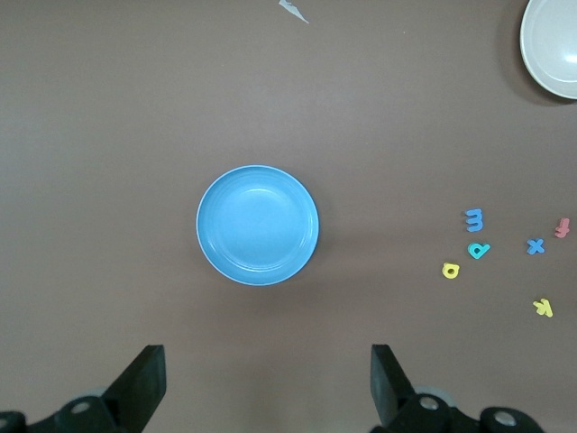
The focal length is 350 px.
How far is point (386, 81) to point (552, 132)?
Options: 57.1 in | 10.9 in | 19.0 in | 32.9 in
10.9 in
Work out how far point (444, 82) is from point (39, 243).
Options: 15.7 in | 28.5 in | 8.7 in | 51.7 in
28.5 in
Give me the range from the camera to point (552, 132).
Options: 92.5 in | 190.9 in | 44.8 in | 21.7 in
21.7 in
